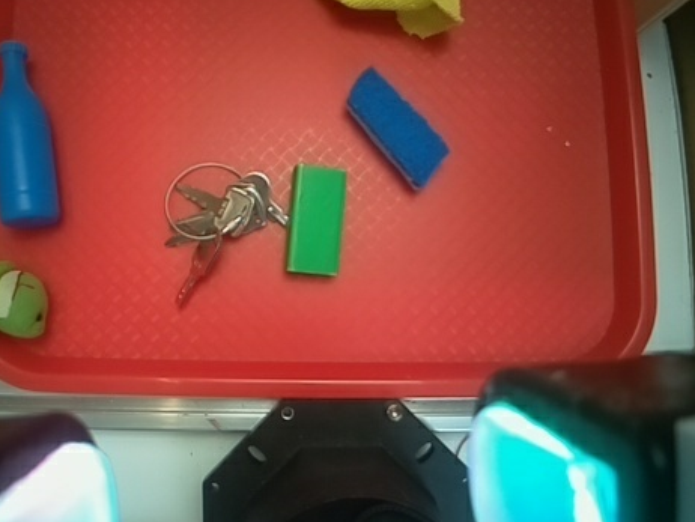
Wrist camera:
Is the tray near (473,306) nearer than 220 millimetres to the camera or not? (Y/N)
N.
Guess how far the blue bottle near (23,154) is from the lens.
Approx. 267 millimetres.
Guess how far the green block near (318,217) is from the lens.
Approx. 296 millimetres.
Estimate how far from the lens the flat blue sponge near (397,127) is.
Approx. 303 millimetres.
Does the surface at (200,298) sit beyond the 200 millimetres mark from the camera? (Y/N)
Y.
